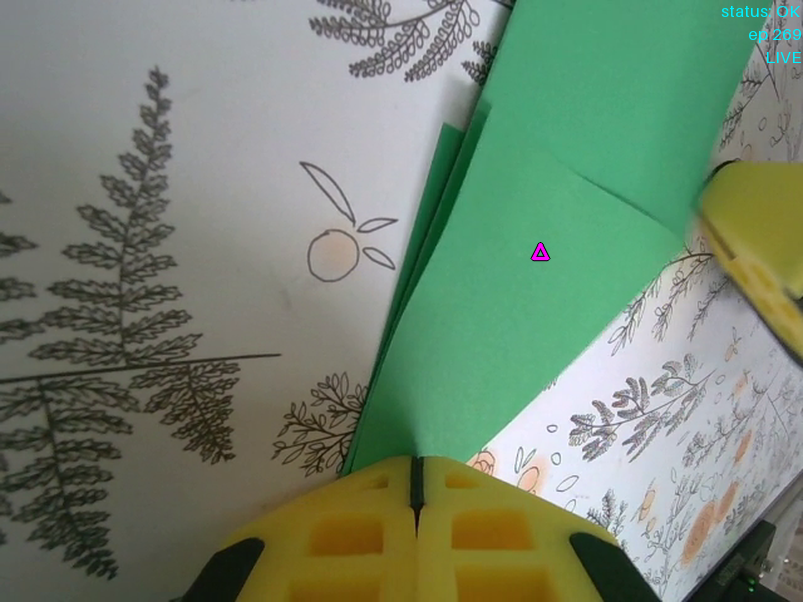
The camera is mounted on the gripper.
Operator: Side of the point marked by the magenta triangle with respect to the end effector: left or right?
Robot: Right
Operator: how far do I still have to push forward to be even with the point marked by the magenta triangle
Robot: Around 2.5 centimeters
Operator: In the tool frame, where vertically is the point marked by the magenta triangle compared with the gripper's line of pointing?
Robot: Up by 3.7 centimeters
